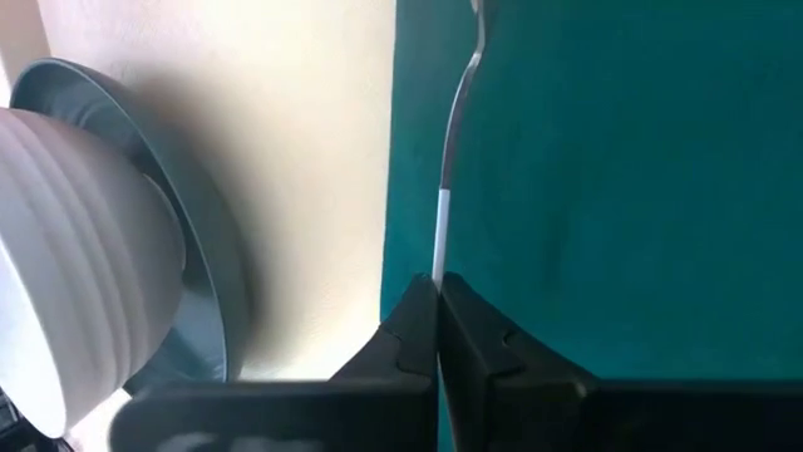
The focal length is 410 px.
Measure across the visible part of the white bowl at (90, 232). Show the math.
Real size: about 11.5 cm
Opposite edges: (92, 137), (92, 408)
Size in the image = 408 - 137 = 271 px
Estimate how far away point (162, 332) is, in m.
0.191
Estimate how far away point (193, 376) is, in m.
0.228
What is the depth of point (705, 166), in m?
0.079
